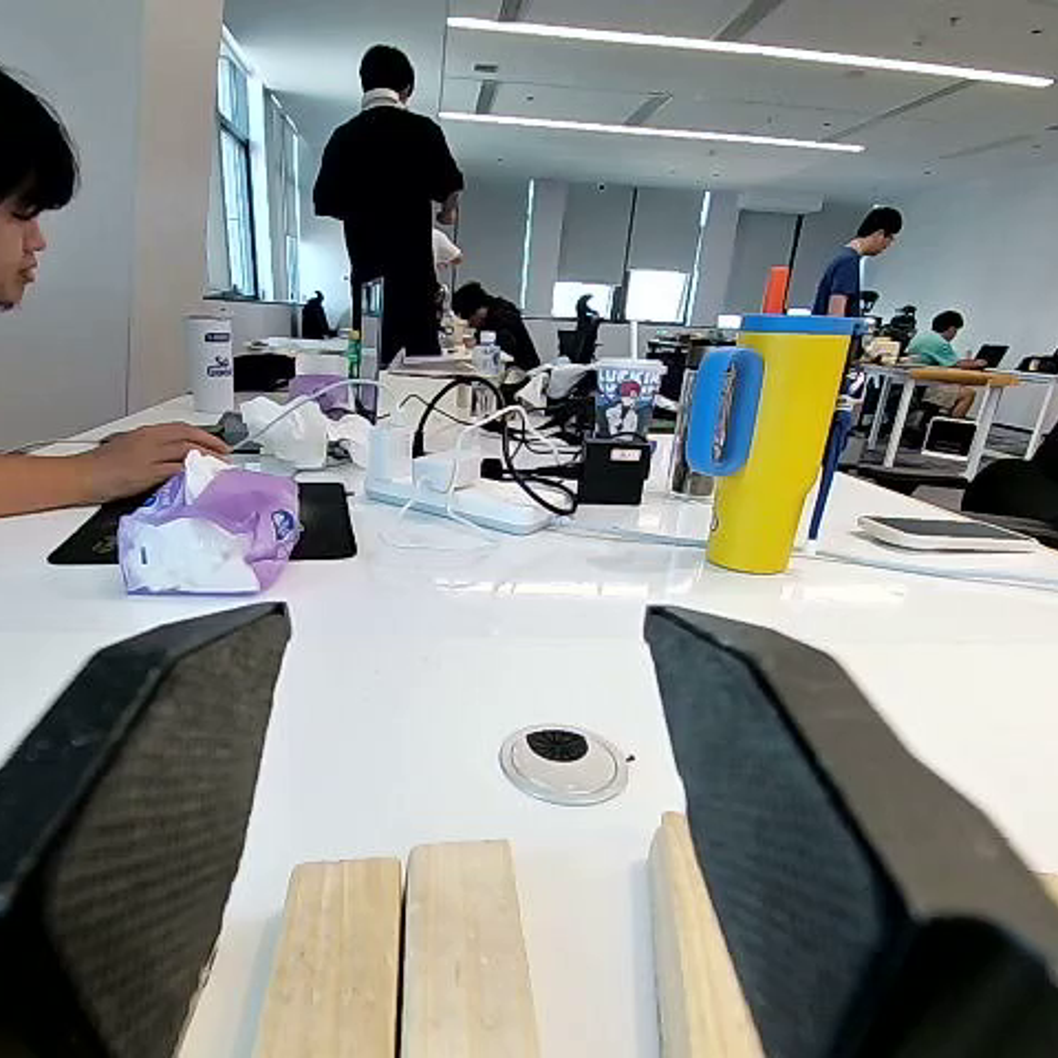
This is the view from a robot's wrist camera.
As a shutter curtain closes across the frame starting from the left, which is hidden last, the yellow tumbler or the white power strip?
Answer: the yellow tumbler
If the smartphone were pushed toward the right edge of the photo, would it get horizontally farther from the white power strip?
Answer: yes
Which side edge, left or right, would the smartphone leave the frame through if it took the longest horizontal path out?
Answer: left
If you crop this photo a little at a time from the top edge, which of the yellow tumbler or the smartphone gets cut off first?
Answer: the yellow tumbler
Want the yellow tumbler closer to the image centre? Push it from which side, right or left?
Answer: right
